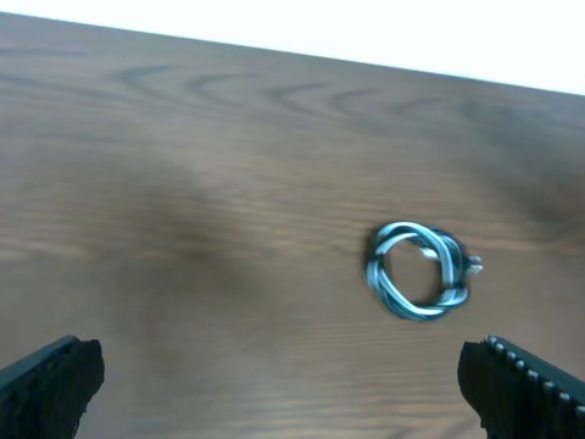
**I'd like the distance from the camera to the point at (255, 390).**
35.3 centimetres.

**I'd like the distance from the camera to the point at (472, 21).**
61.6 centimetres.

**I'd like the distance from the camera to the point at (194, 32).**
56.2 centimetres.

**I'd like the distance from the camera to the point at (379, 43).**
62.5 centimetres.

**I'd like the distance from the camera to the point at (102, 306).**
35.3 centimetres.

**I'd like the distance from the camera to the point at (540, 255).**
53.8 centimetres.

